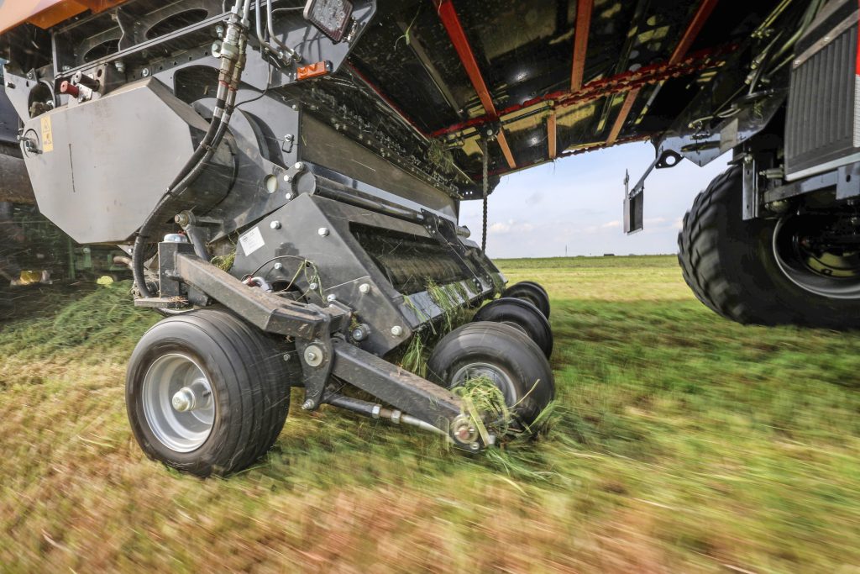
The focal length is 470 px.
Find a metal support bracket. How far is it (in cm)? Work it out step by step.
Position in the image: (251, 298)
Edges: (162, 260), (328, 331)
Span in pixels = √((328 - 162)² + (331 - 260)²) = 181 px
True span ≈ 41.4 cm
Distance from the camera = focal length × true span / span in pixels = 470 × 41.4 / 181 = 107.5 cm
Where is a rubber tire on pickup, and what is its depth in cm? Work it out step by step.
Position in the image: (230, 382)
Edges: (184, 313), (251, 463)
Span in pixels = √((251 - 184)² + (463 - 313)²) = 164 px
True span ≈ 35.8 cm
Distance from the camera = focal length × true span / span in pixels = 470 × 35.8 / 164 = 102.6 cm
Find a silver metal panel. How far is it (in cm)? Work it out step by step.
Position in the image: (108, 159)
Edges: (41, 211), (184, 102)
Span in pixels = √((184 - 41)² + (211 - 102)²) = 180 px
True span ≈ 54.7 cm
Distance from the camera = focal length × true span / span in pixels = 470 × 54.7 / 180 = 142.8 cm
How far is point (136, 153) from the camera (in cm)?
138.7
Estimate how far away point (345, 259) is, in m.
1.209
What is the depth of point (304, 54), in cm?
134.9
